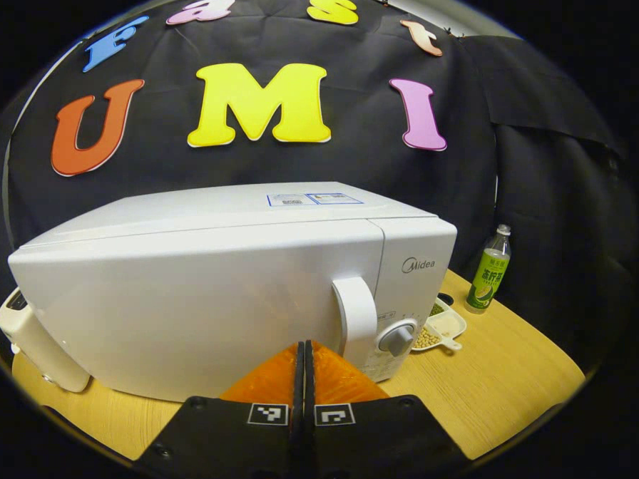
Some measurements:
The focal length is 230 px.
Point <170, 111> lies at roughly 36 centimeters from the camera.
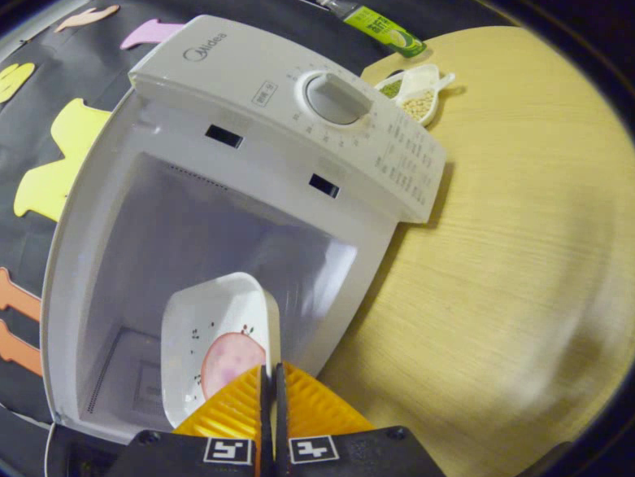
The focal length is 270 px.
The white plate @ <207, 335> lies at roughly 17 centimeters from the camera.
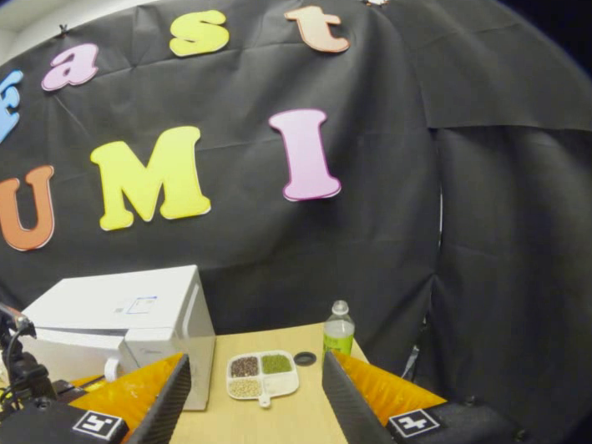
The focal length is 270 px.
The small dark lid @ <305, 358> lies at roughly 56 centimeters from the camera.
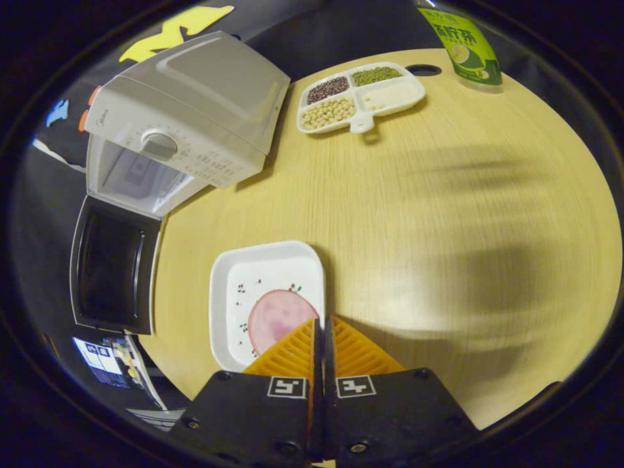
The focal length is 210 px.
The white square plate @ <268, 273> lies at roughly 19 centimeters from the camera.
